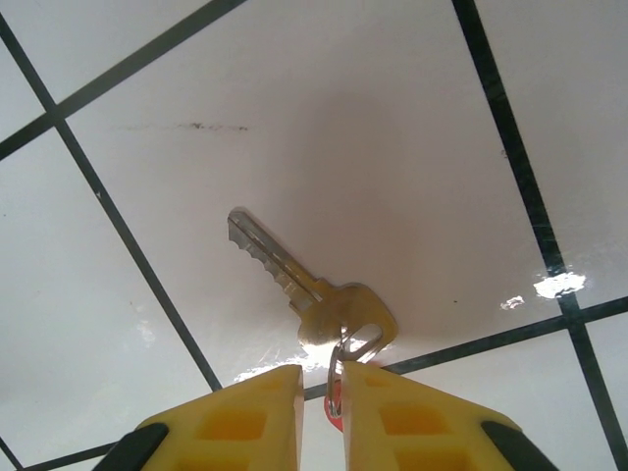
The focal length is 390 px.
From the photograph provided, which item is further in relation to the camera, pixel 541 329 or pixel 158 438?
pixel 541 329

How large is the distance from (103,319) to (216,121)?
7.3 centimetres

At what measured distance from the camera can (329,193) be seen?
3.74 inches

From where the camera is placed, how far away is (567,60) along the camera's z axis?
77 millimetres

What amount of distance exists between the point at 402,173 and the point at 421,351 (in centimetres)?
4.8

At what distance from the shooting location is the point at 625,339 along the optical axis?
9.2 cm

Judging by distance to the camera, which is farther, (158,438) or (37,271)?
(37,271)

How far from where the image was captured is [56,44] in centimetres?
9.6

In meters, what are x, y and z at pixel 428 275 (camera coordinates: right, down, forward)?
(0.029, 0.009, 0.097)

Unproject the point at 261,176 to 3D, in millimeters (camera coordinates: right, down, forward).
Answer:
(-13, -16, 97)

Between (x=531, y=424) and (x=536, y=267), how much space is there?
0.05 m

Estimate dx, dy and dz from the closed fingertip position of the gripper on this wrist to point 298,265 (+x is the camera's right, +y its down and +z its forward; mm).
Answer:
(-6, -28, 9)

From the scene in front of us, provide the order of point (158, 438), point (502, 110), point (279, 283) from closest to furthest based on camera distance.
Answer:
point (158, 438) < point (502, 110) < point (279, 283)

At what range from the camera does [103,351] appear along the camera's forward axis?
12.5 centimetres

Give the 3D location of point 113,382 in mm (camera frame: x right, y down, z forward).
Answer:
(-67, 48, 128)

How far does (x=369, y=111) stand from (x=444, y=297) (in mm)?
49

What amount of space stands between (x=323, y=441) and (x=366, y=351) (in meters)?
0.04

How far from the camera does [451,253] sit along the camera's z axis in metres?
0.09

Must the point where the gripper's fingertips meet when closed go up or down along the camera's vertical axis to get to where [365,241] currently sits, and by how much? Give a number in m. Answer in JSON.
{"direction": "up", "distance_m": 0.034}

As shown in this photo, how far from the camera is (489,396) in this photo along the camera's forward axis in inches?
4.08

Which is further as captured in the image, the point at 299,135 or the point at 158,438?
the point at 299,135

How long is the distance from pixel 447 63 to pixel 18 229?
0.13 m

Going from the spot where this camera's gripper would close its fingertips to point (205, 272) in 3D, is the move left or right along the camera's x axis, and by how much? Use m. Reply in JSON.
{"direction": "left", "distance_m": 0.032}

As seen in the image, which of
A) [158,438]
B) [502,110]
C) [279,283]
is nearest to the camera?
[158,438]

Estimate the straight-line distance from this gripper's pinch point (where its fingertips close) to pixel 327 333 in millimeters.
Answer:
16

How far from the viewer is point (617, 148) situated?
8.0 centimetres

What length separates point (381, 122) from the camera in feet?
0.29
